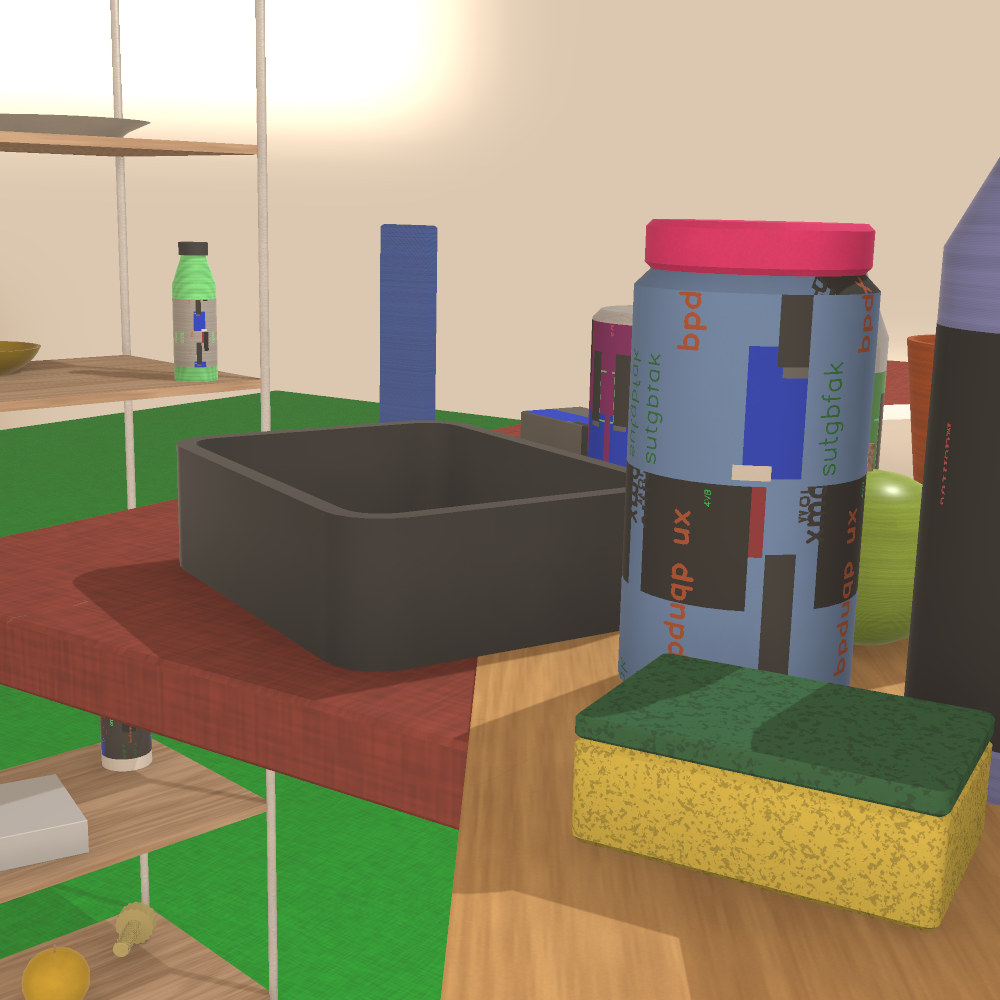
Need depth of the jar at pixel (748,445) from the camera. A rough figure will do. Use a full sentence.
The jar at pixel (748,445) is at a depth of 404 mm.
closer one? the sponge at pixel (787,785) / point (76,442)
Use a full sentence.
Between the sponge at pixel (787,785) and point (76,442), the lens is nearest to the sponge at pixel (787,785).
Pick the nearer of point (58,555) and the bin at pixel (405,560). Use a full sentence.
Measured from the camera, the closer of point (58,555) and the bin at pixel (405,560) is the bin at pixel (405,560).
the camera and point (776,463) more than 200 mm apart?
Yes
